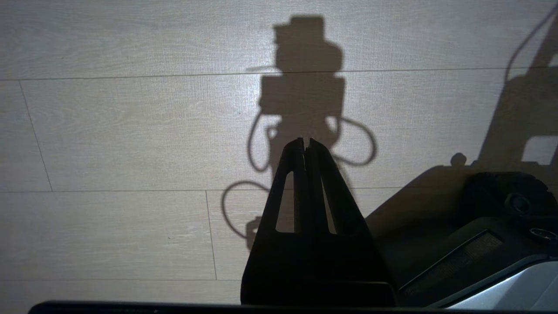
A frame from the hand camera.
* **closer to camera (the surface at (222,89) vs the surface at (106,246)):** the surface at (222,89)
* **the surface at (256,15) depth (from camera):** 0.42 m
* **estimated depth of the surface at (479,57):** 0.43 m
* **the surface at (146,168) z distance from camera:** 0.50 m
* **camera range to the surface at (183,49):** 0.44 m
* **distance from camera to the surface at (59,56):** 0.45 m
